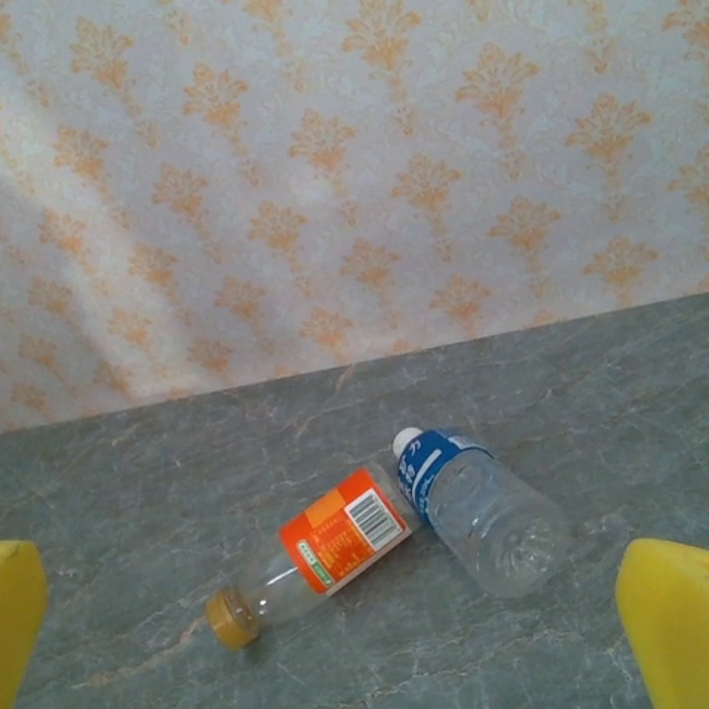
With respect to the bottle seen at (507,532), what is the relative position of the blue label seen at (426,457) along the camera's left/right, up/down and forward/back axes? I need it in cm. 3.3 centimeters left, 2.9 centimeters up, 7.4 centimeters forward
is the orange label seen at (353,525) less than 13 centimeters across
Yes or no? yes
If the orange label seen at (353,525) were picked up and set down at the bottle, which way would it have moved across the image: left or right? right
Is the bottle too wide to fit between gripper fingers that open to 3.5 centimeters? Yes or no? yes
